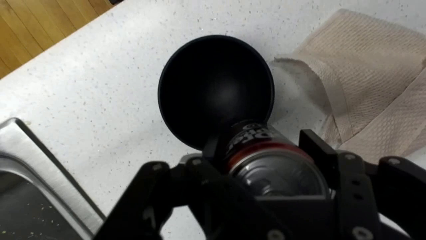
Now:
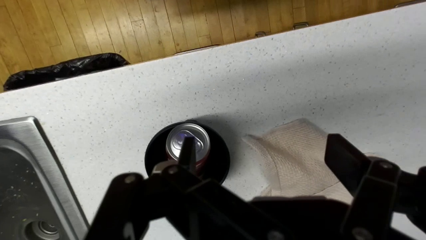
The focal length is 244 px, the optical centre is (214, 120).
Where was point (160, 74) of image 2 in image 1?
[147, 10]
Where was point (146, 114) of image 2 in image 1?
[147, 69]
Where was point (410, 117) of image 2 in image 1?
out of view
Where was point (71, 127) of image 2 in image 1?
[63, 118]
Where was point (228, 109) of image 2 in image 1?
[245, 29]
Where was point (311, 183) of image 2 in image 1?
[388, 82]
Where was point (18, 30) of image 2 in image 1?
hidden
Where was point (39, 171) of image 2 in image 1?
[44, 188]
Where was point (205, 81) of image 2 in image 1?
[205, 0]
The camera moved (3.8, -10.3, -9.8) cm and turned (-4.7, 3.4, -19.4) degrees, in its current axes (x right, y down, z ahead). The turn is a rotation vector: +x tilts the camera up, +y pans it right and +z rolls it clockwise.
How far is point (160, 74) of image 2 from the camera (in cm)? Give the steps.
Match in image 1: (147, 10)
Lens distortion: small
Corrected for the turn = (147, 10) rotated by (4.7, -3.4, 19.4) degrees = (175, -36)
Shift in y = -36 - 74 = -110 px
Pixels from centre = -36 - 120 = -156 px
Depth = (focal length * move down - pixels from centre * move ahead) / shift = (244 * (-10.3) - (-156) * (-9.8)) / (-110) = (-2513.2 - 1528.8) / (-110) = -4042 / (-110) = 36.7 cm
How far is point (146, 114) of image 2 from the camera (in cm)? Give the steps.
Match in image 1: (147, 69)
Lens distortion: small
Corrected for the turn = (147, 69) rotated by (4.7, -3.4, 19.4) degrees = (155, 24)
Shift in y = 24 - 114 = -90 px
Pixels from centre = 24 - 120 = -96 px
Depth = (focal length * move down - pixels from centre * move ahead) / shift = (244 * (-10.3) - (-96) * (-9.8)) / (-90) = (-2513.2 - 940.8) / (-90) = -3454 / (-90) = 38.4 cm
